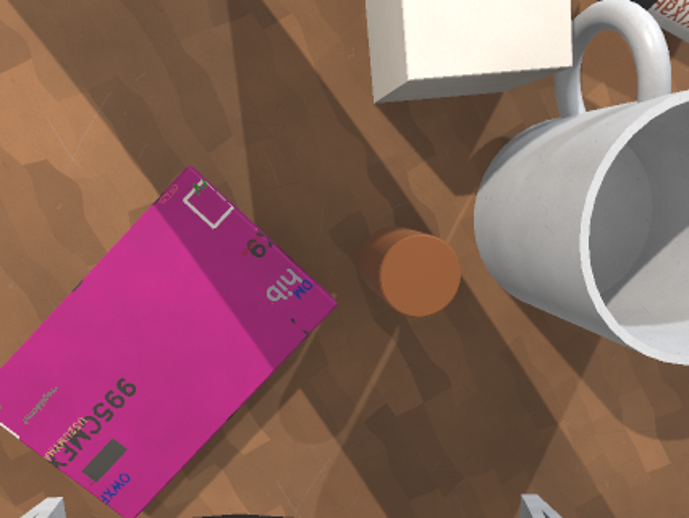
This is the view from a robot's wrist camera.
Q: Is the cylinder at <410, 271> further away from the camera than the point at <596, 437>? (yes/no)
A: No
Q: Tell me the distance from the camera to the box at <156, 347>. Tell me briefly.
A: Maybe 256 mm.
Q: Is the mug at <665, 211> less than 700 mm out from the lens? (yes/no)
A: Yes
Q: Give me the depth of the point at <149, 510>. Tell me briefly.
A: 287 mm or so.
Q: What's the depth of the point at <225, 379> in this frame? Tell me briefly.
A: About 262 mm from the camera.
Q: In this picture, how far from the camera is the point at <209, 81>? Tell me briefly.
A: 269 mm, roughly.
